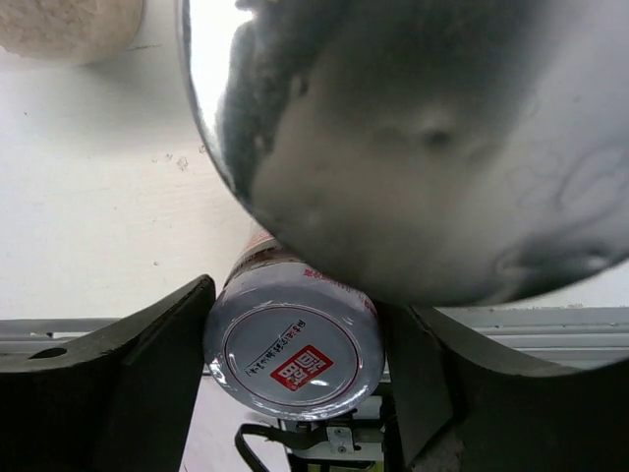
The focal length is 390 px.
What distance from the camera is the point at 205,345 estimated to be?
12.2 cm

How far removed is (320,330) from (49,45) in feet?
0.470

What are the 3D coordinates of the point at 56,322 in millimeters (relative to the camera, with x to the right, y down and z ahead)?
(-178, 55, 263)

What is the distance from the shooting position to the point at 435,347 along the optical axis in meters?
0.082

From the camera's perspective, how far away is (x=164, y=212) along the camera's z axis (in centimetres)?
21.4

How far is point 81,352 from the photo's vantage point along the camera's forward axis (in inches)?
2.92

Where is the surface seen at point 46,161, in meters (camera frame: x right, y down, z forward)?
(-0.146, -0.044, 0.207)

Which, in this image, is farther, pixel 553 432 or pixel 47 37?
pixel 47 37

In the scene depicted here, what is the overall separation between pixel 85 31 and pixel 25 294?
0.189 metres

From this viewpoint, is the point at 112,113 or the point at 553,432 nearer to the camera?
the point at 553,432

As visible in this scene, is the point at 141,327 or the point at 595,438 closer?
the point at 595,438

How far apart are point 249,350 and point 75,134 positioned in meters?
0.159

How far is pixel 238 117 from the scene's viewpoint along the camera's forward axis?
0.038 meters

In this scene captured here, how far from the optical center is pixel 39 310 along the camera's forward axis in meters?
0.259

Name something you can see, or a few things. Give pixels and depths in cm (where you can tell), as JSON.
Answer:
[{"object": "labelled shaker", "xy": [293, 364], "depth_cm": 11.9}, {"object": "mirror-bright lid", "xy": [413, 147]}]

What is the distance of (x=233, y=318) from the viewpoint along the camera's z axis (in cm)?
11.5

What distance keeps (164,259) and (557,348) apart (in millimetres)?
242

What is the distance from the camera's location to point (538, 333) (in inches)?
8.92
